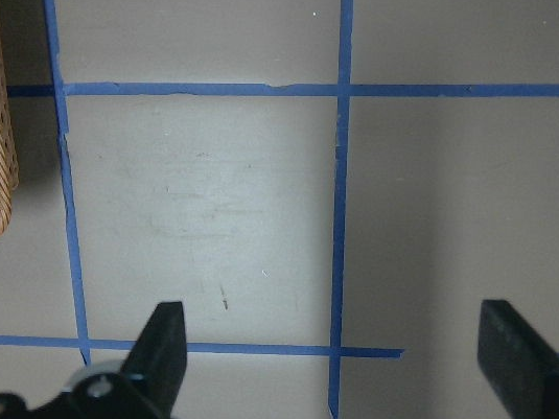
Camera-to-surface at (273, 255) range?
It's roughly 0.440 m from the lens.
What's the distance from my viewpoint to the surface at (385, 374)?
I'd estimate 0.459 m.
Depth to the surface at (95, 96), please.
Roughly 0.422 m.
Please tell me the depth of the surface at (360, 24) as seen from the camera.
Approximately 0.394 m.
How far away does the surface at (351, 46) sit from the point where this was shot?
It's 0.398 m away.
